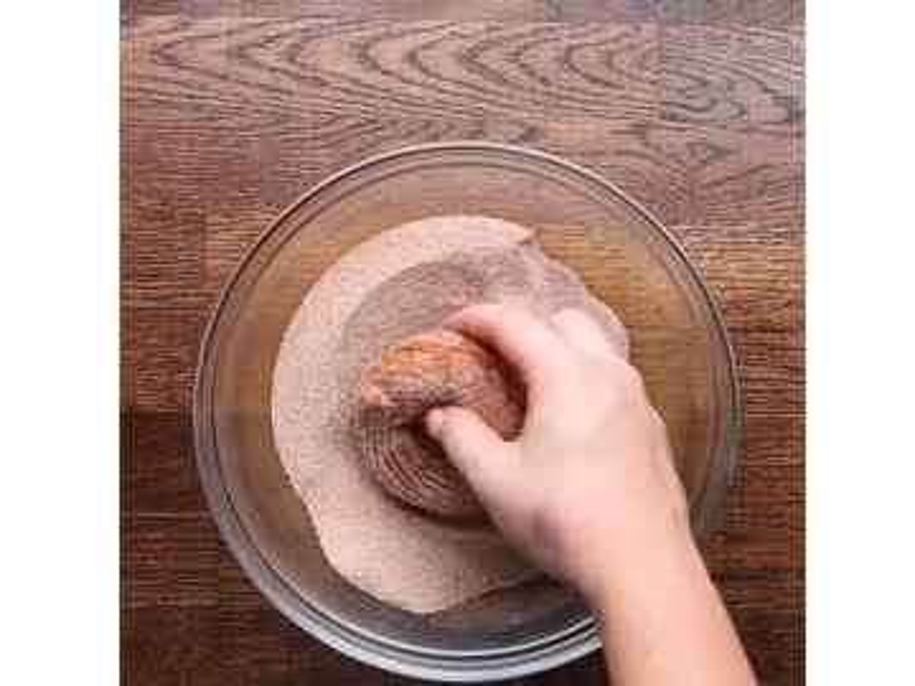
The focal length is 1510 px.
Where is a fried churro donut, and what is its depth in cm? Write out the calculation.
Position in the image: (413, 400)
Edges: (387, 491), (471, 341)
Size in pixels = sqrt((471 - 387)^2 + (491 - 341)^2) = 172 px
Actual size ≈ 8.3 cm
Depth = focal length * actual size / size in pixels = 1510 * 8.3 / 172 = 72.9 cm
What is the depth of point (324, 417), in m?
0.768
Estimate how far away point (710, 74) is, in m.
0.813
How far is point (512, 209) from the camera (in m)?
0.789
